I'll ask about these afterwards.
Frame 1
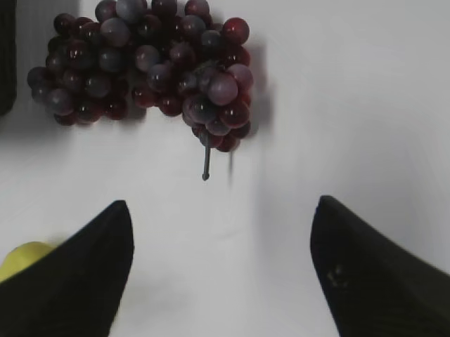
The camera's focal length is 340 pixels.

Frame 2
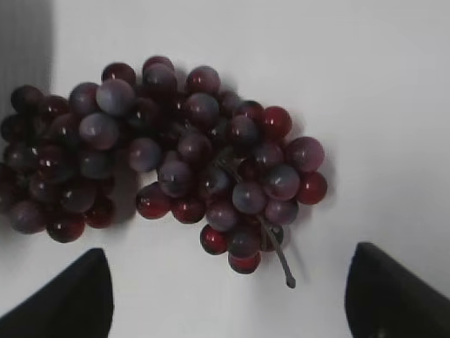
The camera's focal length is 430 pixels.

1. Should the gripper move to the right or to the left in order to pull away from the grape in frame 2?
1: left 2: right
1: left
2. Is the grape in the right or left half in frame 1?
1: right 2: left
2: left
